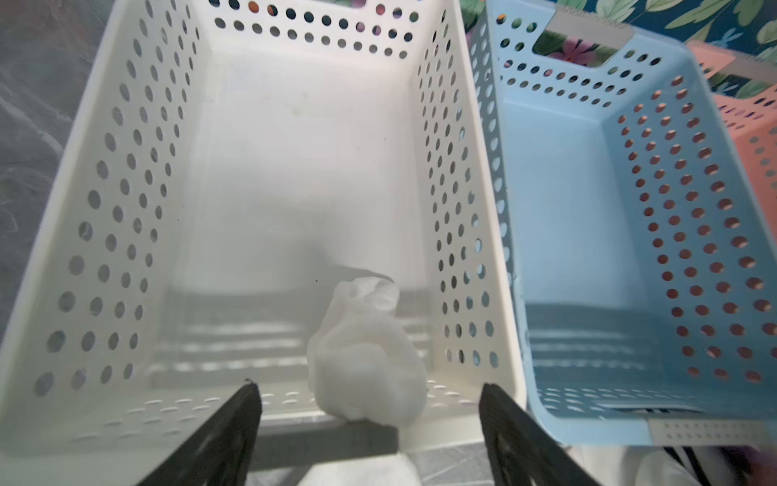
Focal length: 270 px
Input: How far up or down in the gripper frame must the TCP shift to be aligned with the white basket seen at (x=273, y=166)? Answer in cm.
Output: 4.1 centimeters up
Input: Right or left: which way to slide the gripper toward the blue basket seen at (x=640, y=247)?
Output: right
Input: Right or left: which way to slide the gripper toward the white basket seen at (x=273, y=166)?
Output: left
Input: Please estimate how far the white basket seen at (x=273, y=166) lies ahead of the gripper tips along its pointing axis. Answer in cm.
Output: 16.1 centimeters
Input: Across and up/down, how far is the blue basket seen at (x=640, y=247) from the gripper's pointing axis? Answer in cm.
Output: 25.9 centimeters right, 3.4 centimeters down
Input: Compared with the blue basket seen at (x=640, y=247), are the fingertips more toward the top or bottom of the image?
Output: bottom
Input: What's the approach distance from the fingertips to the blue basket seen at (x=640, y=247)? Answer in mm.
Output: 172 millimeters
